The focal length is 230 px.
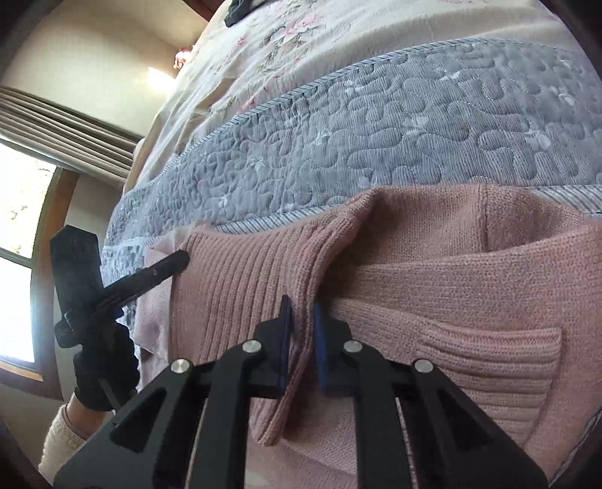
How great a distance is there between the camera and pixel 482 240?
8.3 cm

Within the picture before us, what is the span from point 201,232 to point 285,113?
166 millimetres

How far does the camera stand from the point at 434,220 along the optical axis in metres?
0.11

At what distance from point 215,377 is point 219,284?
0.430ft

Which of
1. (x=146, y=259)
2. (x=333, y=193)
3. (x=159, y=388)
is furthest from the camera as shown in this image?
(x=146, y=259)

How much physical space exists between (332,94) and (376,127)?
7.6 cm

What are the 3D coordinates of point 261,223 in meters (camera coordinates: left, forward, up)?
(0.039, 0.220, 0.022)

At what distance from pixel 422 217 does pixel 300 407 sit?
0.14m

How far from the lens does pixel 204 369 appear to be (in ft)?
0.24

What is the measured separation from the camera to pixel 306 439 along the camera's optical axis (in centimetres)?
11.2

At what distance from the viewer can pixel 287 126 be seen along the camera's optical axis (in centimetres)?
23.0

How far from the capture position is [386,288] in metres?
0.12

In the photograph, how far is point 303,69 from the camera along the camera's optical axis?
0.21 m

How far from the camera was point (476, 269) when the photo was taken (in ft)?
0.27

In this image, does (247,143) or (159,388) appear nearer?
(159,388)

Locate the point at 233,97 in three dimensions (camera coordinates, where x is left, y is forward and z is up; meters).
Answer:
(0.101, 0.280, 0.221)

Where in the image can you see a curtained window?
(23, 211)

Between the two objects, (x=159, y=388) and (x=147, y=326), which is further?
(x=147, y=326)
